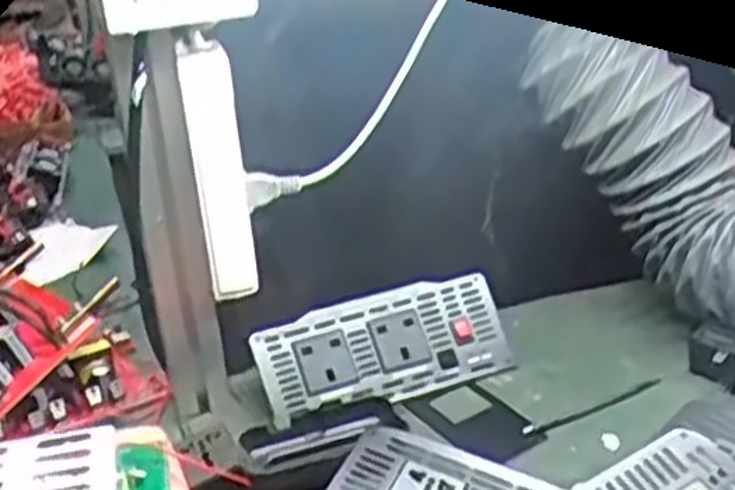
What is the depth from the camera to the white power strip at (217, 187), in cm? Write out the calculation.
Edge pixels: (199, 40), (238, 299)
Actual size across the line of sight ≈ 17.3 cm
Size in the image = √((238 − 199)² + (299 − 40)²) = 262 px
Focal length ≈ 980 px
Distance from the camera = focal length × actual size ÷ size in the image = 980 × 17.3 ÷ 262 = 64.7 cm
